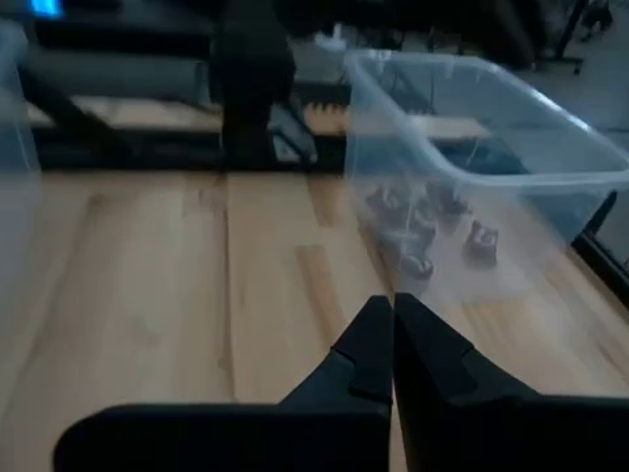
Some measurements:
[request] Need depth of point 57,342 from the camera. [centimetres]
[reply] 31.6
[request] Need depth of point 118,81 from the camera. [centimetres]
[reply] 66.5
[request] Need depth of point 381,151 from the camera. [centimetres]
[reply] 37.7
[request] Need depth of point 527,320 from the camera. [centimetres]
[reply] 38.0
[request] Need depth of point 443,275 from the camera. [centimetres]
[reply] 36.1
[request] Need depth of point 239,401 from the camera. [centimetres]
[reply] 29.4
